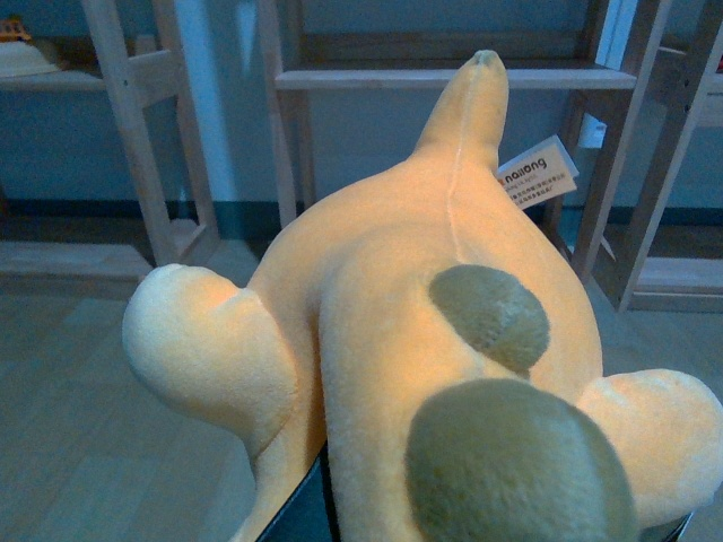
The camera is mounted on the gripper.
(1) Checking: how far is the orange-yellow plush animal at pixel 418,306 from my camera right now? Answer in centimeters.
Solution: I'd say 7.0 centimeters.
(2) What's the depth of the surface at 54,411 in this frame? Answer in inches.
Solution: Close to 30.0 inches.
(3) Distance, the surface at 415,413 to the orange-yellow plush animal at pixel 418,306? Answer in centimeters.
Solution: I'd say 1.7 centimeters.
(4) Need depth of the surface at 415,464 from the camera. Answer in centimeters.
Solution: About 5.7 centimeters.
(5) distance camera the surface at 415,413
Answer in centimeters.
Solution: Roughly 6.1 centimeters from the viewpoint.
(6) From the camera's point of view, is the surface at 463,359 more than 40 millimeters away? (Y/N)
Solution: Y
